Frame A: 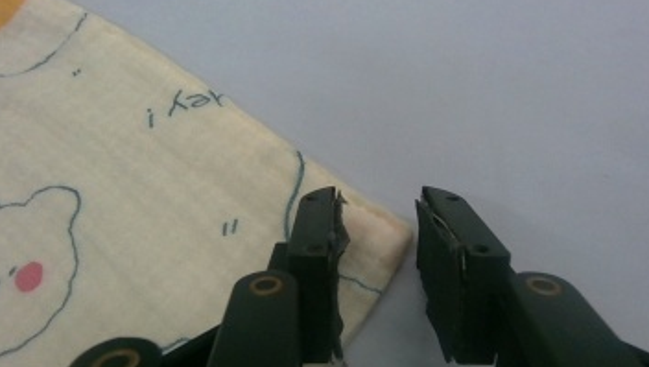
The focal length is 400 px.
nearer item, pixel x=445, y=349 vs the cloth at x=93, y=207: Pixel x=445, y=349
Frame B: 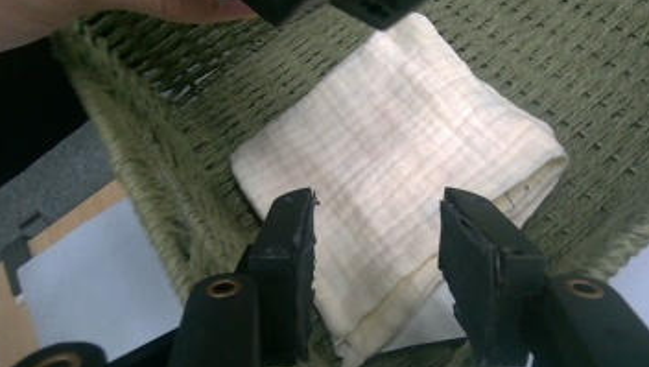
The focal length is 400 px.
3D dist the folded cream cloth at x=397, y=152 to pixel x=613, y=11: 17.5 cm
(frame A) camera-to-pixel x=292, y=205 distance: 12.0 cm
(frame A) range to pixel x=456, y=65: 14.0 cm
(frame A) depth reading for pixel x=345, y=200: 12.0 cm
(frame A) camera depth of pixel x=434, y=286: 8.3 cm
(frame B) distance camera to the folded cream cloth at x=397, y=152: 21.7 cm
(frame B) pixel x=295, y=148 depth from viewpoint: 23.2 cm
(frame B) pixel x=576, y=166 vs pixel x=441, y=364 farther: Pixel x=576, y=166
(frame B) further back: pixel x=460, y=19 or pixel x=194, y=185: Pixel x=460, y=19
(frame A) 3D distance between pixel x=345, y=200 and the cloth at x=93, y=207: 7.8 cm
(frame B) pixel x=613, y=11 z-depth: 24.9 cm
